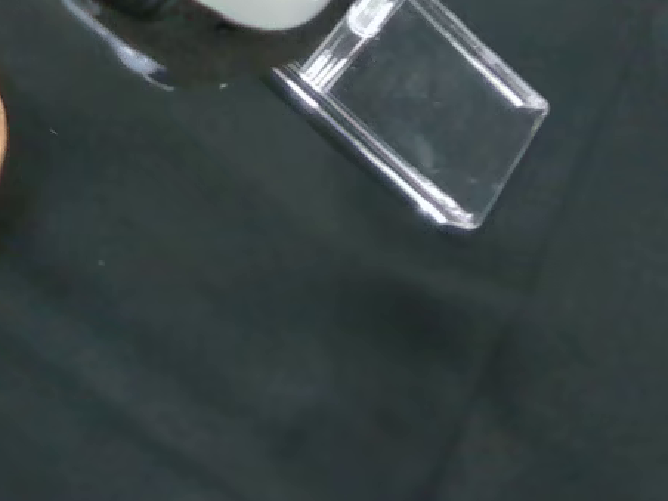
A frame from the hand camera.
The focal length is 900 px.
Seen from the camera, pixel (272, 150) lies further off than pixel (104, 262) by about 0.051 metres.
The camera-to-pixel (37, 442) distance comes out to 0.297 metres.
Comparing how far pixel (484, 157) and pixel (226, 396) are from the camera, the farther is pixel (484, 157).
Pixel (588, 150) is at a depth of 0.470 metres.
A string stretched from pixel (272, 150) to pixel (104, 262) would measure 0.090 metres.
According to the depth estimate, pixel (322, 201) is 0.382 metres from the camera.
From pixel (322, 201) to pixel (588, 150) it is 0.165 metres.
